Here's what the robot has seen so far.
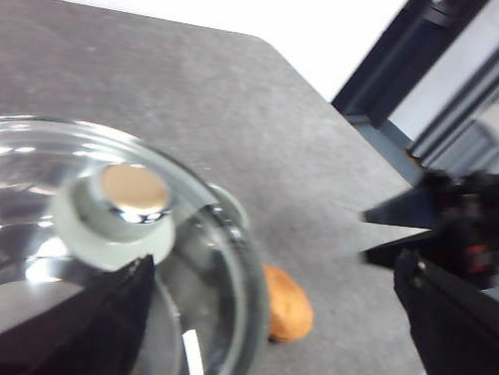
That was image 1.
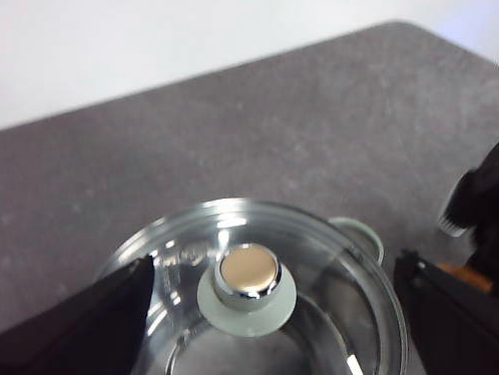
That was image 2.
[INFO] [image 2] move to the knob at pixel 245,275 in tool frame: left by 2.0 cm, down by 10.0 cm, forward by 15.0 cm
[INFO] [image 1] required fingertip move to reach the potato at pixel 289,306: right by 1.4 cm, down by 22.7 cm, forward by 28.8 cm
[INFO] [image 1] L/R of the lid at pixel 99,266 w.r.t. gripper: left
